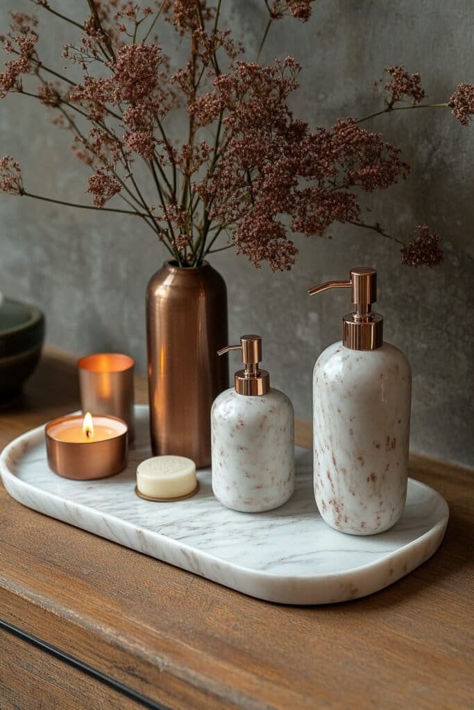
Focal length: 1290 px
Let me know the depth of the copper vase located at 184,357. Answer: The camera's distance to the copper vase located at 184,357 comes out to 107.5 cm.
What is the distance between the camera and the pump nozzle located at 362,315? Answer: The camera is separated from the pump nozzle located at 362,315 by 95.4 cm.
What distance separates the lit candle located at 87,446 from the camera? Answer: The estimated depth of the lit candle located at 87,446 from the camera is 108.3 cm.
